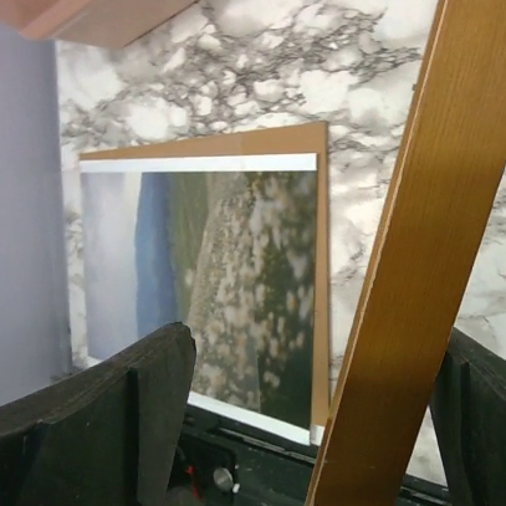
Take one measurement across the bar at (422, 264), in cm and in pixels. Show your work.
Actual size ≈ 2.2 cm
Edge pixels: (373, 249), (468, 279)
Size in the image = √((468 − 373)² + (279 − 249)²) = 100 px
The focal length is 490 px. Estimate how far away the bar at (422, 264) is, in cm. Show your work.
Depth = focal length × actual size / size in the image = 490 × 2.2 / 100 = 10.8 cm
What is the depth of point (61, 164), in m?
0.709
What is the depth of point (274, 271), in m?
0.512
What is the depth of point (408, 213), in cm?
10.4
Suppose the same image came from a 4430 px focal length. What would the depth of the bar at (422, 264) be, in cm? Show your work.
Depth = focal length × actual size / size in the image = 4430 × 2.2 / 100 = 97.5 cm
